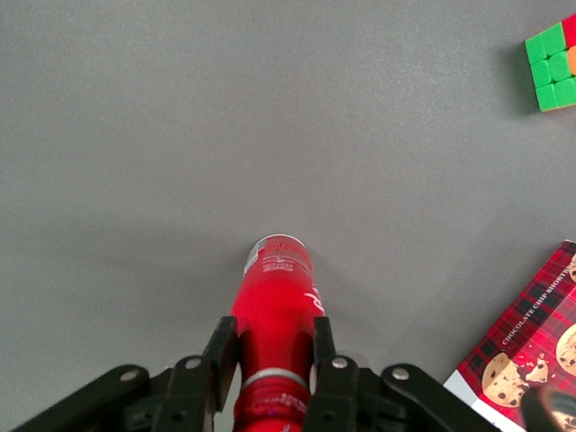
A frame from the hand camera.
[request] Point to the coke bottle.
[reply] 274,301
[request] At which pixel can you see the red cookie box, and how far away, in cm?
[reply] 531,346, 26.4 cm
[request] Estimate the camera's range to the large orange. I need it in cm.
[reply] I can't answer that: there isn't a large orange in the photo.
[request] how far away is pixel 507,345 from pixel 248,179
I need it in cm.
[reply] They're about 24.8 cm apart.
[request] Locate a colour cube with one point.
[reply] 554,56
